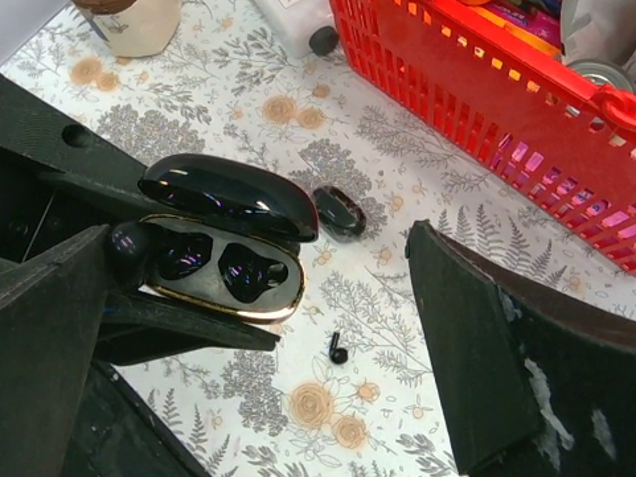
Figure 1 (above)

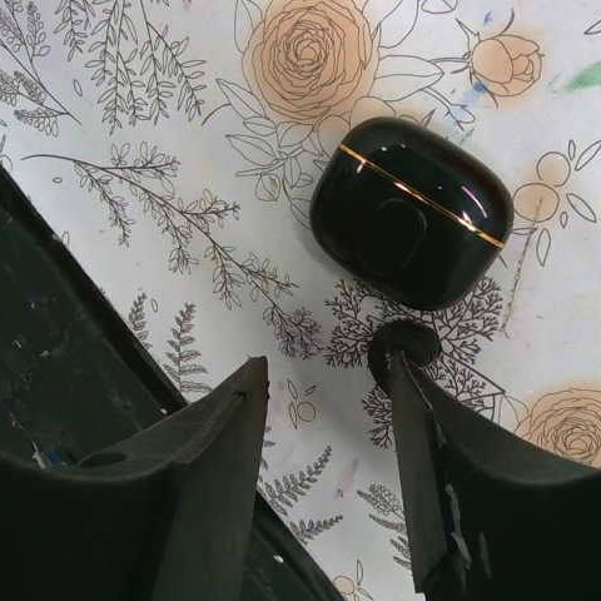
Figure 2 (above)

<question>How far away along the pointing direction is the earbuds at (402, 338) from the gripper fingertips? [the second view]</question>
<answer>0.011 m</answer>
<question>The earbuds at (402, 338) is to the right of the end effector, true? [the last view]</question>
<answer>yep</answer>
